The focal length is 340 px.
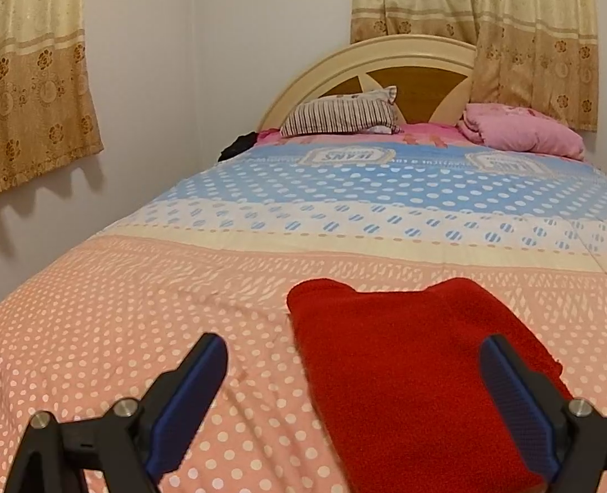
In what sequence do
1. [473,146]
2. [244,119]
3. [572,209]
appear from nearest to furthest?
[572,209]
[473,146]
[244,119]

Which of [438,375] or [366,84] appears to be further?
[366,84]

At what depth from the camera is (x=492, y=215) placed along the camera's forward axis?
624 millimetres

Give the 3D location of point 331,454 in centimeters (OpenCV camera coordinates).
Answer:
(1.7, 16.6, 23.6)

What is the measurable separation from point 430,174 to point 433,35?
1231 millimetres

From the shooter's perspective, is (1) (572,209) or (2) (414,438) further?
(1) (572,209)

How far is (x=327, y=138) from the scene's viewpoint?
5.067ft

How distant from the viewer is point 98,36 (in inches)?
49.09

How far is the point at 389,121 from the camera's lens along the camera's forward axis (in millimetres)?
1572

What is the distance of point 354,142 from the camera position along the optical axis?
4.569 feet

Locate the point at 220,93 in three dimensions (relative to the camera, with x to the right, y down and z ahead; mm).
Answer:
(-585, -1012, 2083)

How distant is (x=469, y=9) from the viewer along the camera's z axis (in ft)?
4.541

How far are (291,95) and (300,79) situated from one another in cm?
11.3

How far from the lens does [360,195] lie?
2.523 ft

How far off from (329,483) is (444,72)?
76.20 inches

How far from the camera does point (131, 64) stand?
4.949 feet

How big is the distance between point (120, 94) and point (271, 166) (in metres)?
1.097

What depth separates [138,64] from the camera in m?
1.566

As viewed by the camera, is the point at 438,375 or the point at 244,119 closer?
the point at 438,375

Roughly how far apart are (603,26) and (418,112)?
1394 mm

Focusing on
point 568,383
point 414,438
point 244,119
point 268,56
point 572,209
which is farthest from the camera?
point 244,119

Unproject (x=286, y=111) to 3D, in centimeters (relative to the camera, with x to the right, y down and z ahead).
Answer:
(-11.9, -82.9, 198.5)

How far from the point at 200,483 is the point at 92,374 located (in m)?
0.195
